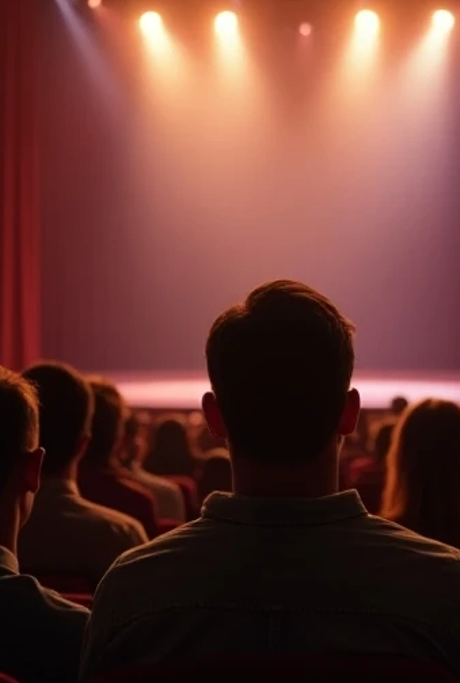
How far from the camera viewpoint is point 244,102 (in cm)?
1648

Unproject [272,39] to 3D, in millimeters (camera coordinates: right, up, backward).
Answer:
(479, 3452, -16188)

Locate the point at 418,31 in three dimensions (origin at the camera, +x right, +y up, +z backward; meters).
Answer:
(2.10, 3.46, -15.71)

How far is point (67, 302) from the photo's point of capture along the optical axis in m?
16.9

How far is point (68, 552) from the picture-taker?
324cm

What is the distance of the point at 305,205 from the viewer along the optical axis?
16.8m

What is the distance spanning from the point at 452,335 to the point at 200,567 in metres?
15.6

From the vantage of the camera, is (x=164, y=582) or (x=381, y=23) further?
(x=381, y=23)

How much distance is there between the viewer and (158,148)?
654 inches

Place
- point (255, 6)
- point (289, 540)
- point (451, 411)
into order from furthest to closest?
point (255, 6)
point (451, 411)
point (289, 540)

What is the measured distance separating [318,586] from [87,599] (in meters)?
0.78

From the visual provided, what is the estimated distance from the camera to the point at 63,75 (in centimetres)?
1611

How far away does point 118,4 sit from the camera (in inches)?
598

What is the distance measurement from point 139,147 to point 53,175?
1042 millimetres

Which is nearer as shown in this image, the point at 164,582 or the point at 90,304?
the point at 164,582

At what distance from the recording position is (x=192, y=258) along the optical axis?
55.7 feet

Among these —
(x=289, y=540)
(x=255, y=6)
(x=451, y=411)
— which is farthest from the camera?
(x=255, y=6)

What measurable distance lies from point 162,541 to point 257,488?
0.40ft

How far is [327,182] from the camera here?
16.7 meters

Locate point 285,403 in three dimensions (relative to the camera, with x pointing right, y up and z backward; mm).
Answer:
(62, -69, -1600)

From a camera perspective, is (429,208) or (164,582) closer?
(164,582)

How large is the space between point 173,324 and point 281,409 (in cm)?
1555

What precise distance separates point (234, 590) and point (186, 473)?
5256 millimetres
